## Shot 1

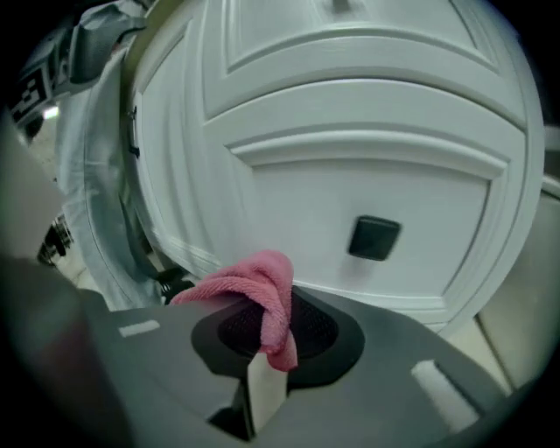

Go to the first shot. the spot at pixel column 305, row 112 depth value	0.07 m
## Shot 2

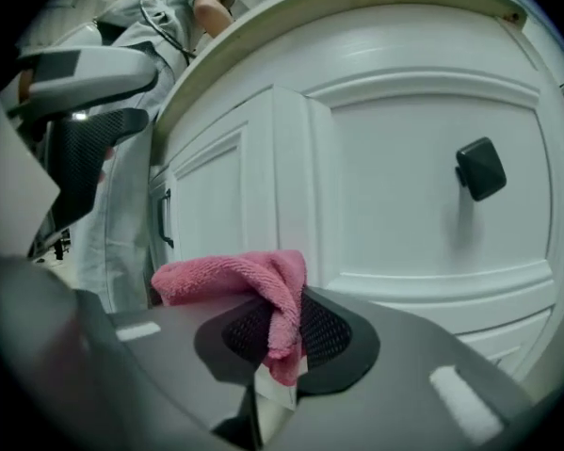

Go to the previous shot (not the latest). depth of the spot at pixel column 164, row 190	0.19 m
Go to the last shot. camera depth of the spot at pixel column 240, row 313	0.07 m
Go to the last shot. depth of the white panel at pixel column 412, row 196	0.07 m
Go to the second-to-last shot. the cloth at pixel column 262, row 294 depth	0.09 m
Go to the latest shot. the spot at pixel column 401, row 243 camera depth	0.07 m
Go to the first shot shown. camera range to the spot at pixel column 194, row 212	0.17 m
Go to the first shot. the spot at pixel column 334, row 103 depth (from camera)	0.06 m
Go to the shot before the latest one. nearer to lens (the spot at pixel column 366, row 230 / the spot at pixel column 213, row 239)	the spot at pixel column 366, row 230
